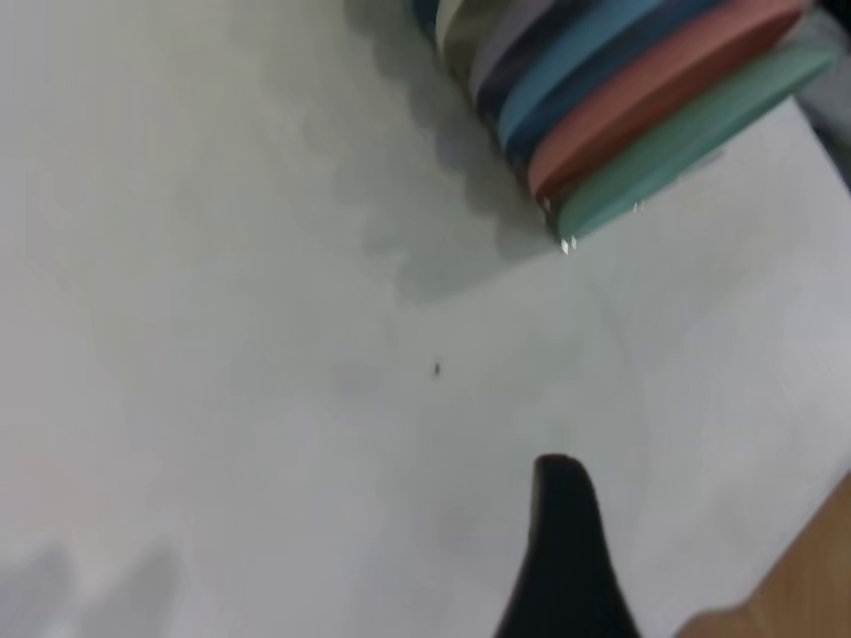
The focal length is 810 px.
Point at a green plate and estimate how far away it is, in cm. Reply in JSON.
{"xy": [693, 132], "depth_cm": 45.6}
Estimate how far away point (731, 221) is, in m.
0.707
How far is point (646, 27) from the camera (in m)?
0.419
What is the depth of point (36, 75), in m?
0.447
